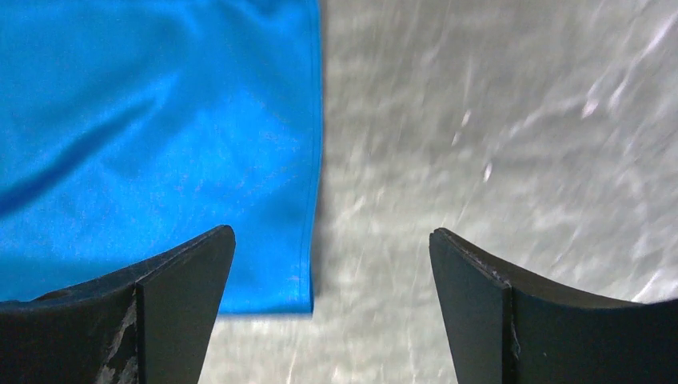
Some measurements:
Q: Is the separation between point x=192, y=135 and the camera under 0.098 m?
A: no
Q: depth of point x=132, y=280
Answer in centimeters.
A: 9 cm
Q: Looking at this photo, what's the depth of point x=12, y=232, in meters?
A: 0.24 m
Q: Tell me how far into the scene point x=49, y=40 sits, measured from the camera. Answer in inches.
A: 9 in
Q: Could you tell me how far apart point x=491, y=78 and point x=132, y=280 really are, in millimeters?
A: 218 mm
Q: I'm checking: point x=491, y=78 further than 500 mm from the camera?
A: no
